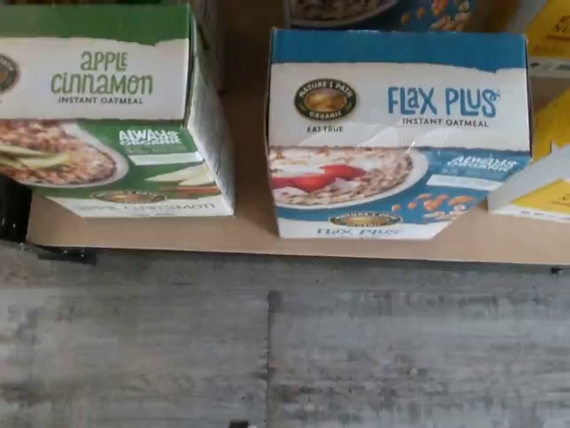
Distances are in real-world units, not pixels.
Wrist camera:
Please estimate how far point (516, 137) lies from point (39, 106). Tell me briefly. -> About 222 millimeters, straight-line.
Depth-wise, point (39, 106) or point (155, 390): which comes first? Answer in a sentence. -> That would be point (39, 106).
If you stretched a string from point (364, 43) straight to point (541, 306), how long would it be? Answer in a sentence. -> It comes to 364 millimeters.
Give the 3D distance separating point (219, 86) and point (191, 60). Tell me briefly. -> Looks like 198 millimeters.
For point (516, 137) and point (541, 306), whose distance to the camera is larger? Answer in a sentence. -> Point (541, 306) is further away.
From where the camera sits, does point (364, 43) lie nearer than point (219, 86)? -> Yes.
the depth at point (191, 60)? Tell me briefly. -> Close to 261 millimeters.
